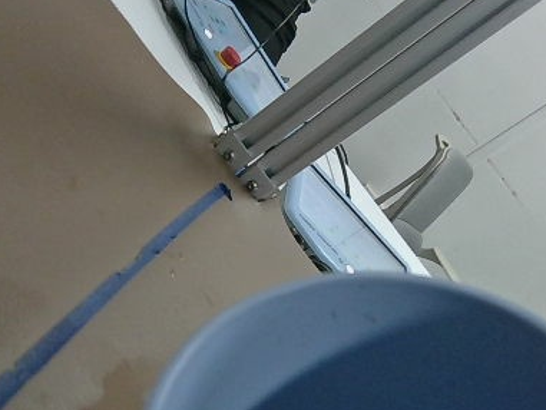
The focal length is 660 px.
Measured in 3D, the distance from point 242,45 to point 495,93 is 1541 millimeters.
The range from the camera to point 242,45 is 1085 millimeters.
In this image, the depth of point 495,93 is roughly 2362 millimeters.
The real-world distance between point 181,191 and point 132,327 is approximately 150 millimeters.
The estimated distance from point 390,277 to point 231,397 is 49 millimeters.
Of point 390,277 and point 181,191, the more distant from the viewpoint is point 181,191.
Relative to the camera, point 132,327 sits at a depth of 370 millimeters.
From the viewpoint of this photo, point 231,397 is 164 millimeters away.
